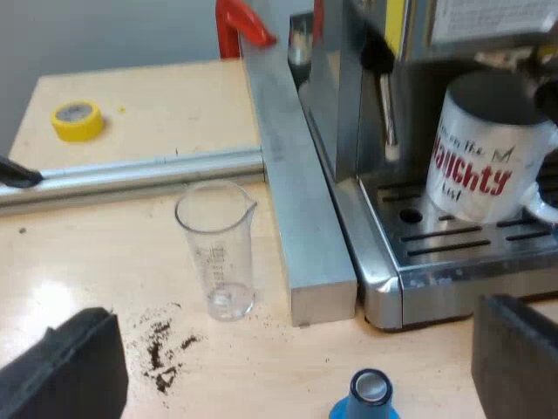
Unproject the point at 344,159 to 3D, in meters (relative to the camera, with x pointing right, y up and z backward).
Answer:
(0.051, 0.055, -0.461)

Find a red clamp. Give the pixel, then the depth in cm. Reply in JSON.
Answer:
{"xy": [240, 24], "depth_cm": 67.6}

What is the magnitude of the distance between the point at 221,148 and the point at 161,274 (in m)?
0.183

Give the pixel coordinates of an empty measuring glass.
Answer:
(218, 249)

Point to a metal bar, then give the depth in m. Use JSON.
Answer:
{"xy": [296, 192], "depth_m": 0.474}

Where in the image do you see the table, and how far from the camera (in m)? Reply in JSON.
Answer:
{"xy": [105, 262], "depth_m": 0.494}

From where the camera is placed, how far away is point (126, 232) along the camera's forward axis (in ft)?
1.707

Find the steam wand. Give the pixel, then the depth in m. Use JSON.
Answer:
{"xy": [388, 113], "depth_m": 0.423}

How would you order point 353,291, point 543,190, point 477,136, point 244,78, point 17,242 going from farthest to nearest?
point 244,78 → point 17,242 → point 543,190 → point 353,291 → point 477,136

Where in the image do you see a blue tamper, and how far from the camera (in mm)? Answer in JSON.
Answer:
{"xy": [370, 394], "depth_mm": 316}

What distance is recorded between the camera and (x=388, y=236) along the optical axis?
16.67 inches

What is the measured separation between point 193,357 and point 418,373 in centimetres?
17.3

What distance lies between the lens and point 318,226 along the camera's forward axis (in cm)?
44.3

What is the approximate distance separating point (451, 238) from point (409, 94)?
118 mm

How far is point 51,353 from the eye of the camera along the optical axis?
9.5cm

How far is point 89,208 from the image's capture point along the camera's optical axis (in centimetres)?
54.8

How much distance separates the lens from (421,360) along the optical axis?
408 millimetres

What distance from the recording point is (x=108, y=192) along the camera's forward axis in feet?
1.810

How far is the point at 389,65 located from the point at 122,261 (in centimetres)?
29.3

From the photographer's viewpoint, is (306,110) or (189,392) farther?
(306,110)

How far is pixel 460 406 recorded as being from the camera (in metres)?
0.381

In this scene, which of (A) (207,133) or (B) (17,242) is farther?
(A) (207,133)

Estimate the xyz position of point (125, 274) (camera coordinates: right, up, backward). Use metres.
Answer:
(-0.146, -0.047, -0.483)
